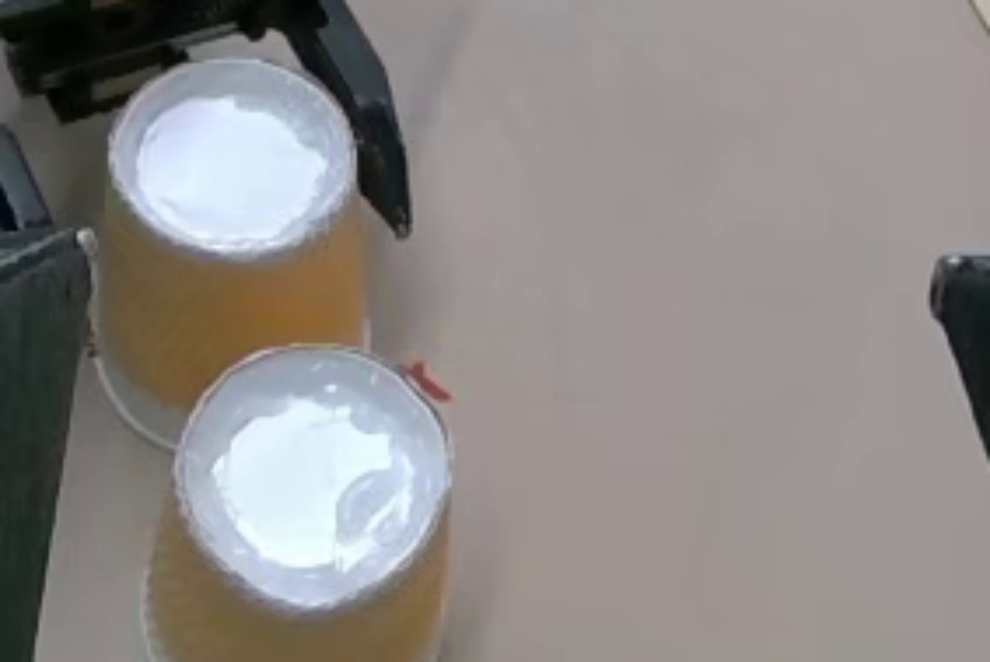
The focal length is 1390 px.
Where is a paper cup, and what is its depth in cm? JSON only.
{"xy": [295, 576], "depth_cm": 24.7}
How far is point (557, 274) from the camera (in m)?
0.39
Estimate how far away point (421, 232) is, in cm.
38.7
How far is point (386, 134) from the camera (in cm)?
34.5
